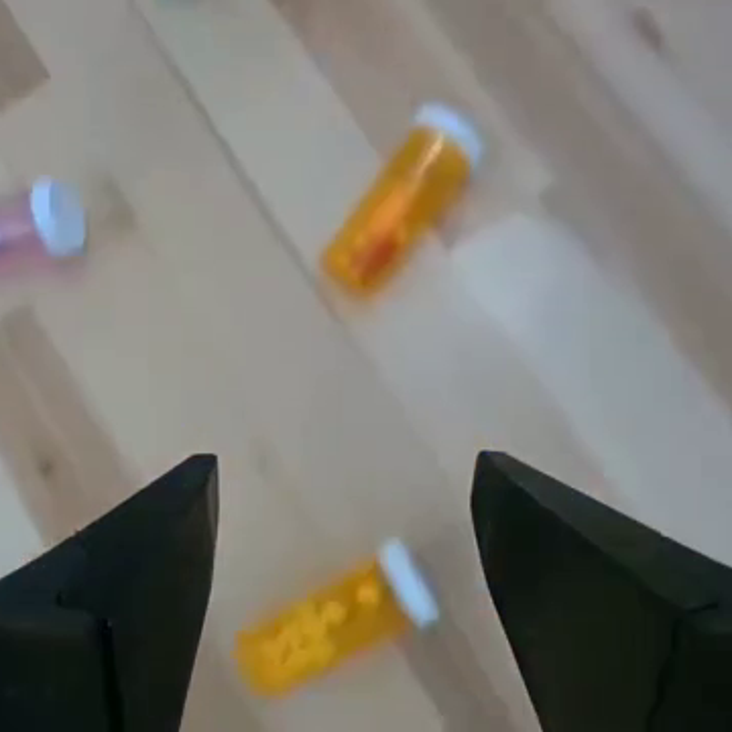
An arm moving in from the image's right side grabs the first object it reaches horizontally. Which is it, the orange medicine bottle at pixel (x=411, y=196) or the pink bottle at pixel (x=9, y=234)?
the orange medicine bottle
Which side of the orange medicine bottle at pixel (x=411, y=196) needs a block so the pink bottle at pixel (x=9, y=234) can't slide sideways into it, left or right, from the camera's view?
left
